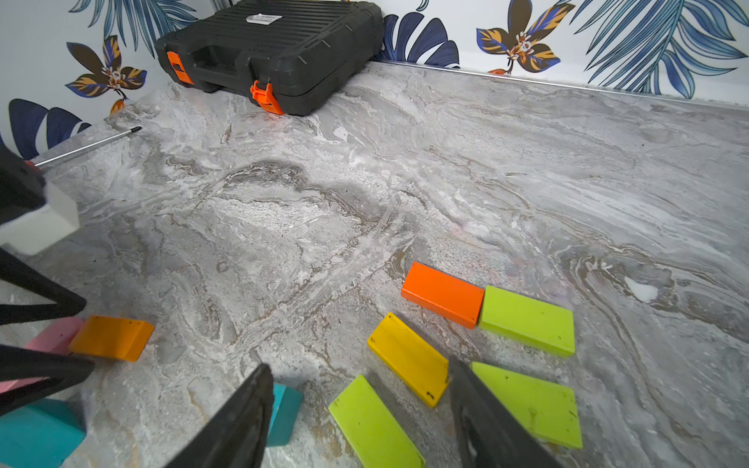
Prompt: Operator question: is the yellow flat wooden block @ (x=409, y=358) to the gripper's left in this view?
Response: No

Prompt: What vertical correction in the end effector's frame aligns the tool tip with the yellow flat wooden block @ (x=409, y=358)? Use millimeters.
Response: Down by 74 millimeters

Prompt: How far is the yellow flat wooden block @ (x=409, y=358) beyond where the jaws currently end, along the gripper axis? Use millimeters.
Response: 68 millimeters

